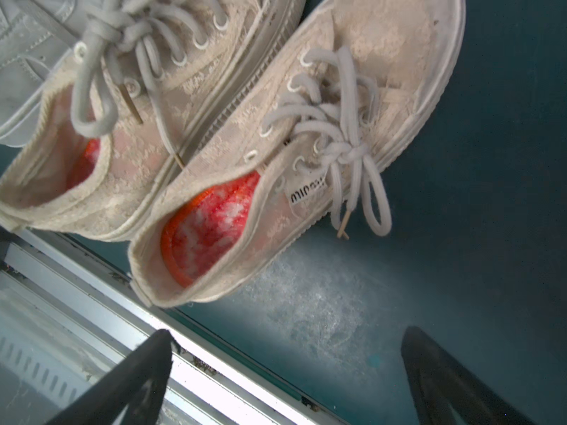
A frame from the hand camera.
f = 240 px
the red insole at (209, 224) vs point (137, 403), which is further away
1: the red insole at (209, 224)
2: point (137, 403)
1
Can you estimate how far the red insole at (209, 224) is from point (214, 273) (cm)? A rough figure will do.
3 cm
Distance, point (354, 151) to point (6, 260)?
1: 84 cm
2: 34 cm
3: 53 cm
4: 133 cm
2
